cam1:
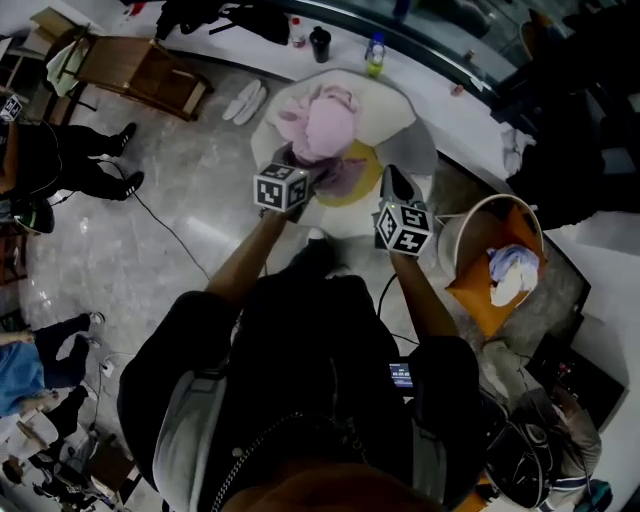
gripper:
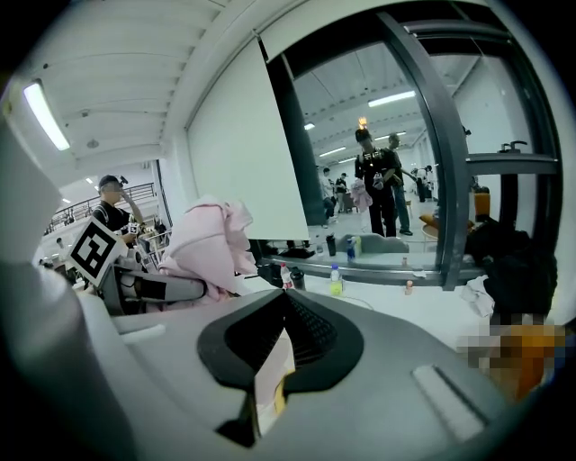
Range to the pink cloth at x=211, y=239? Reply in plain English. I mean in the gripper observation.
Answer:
The depth of the pink cloth at x=211, y=239 is 0.5 ft.
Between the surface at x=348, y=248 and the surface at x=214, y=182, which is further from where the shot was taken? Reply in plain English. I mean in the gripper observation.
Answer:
Of the surface at x=214, y=182 and the surface at x=348, y=248, the one farther from the camera is the surface at x=214, y=182.
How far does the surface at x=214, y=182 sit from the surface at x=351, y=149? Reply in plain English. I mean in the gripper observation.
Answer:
Between the surface at x=351, y=149 and the surface at x=214, y=182, the distance is 14.9 ft.
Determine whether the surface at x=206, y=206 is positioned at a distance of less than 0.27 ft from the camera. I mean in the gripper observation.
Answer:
no
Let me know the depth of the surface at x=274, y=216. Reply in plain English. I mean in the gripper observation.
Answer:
Seen from the camera, the surface at x=274, y=216 lies at a depth of 3.2 ft.
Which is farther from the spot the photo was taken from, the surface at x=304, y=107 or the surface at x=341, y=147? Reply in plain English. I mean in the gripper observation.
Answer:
Between the surface at x=341, y=147 and the surface at x=304, y=107, the one that lies farther from the camera is the surface at x=341, y=147.
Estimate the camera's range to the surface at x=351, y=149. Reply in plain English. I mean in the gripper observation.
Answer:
From the lens, the surface at x=351, y=149 is about 13.4 ft away.
